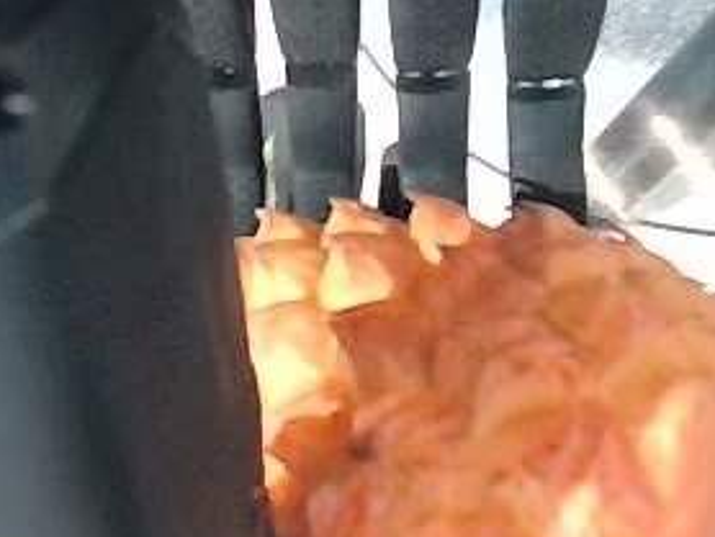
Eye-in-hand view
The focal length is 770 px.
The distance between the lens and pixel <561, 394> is 0.092 m.
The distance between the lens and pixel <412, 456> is 0.090 m.
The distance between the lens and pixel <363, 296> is 0.108 m.
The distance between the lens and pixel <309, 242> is 0.133 m.
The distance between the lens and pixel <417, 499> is 0.087 m.
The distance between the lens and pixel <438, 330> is 0.101 m.
